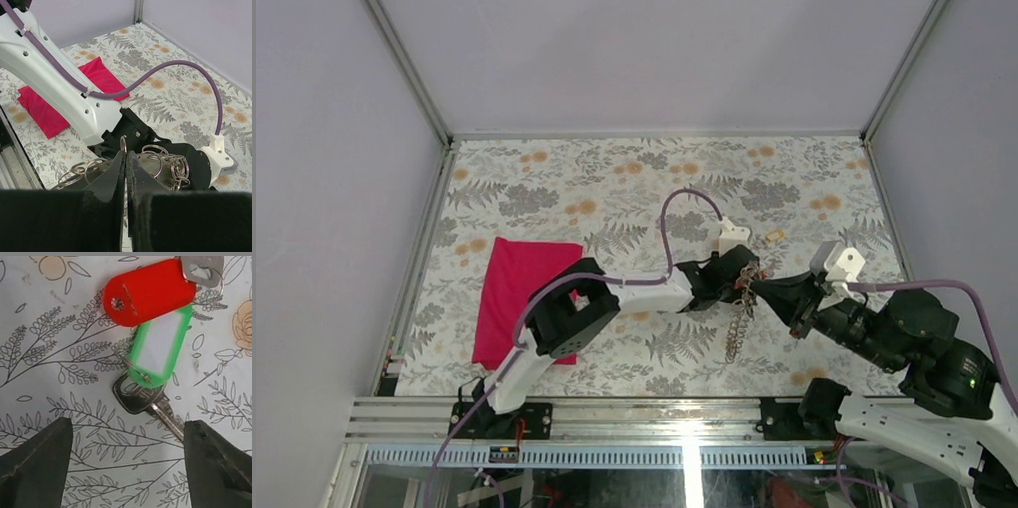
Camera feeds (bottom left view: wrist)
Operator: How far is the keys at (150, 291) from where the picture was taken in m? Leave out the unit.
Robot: 0.150
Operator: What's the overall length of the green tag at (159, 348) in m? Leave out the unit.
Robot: 0.034
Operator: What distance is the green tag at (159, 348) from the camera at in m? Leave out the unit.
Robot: 0.160
